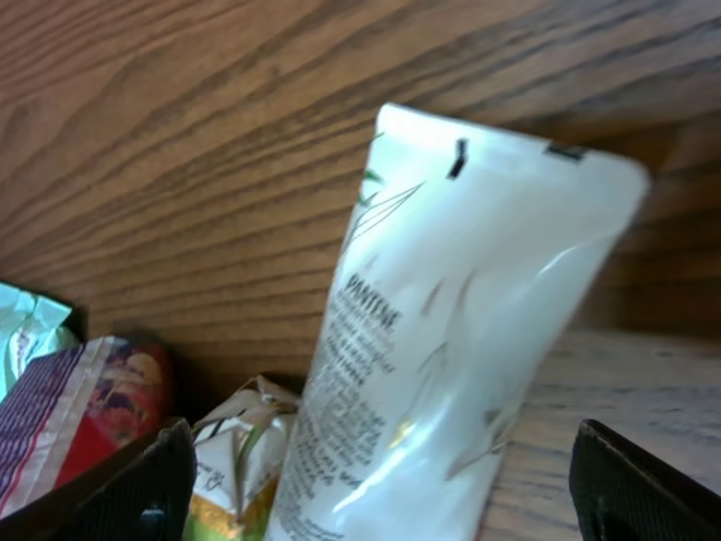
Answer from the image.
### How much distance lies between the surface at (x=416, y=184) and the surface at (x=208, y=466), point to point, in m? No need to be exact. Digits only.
0.09

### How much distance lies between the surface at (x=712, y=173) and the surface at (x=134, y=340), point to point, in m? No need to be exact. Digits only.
0.22

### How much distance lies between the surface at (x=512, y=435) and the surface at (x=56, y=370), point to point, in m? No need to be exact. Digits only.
0.16

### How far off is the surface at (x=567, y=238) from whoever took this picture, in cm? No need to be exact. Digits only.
7

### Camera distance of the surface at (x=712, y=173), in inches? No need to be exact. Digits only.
4

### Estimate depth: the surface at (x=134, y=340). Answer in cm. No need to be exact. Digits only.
22

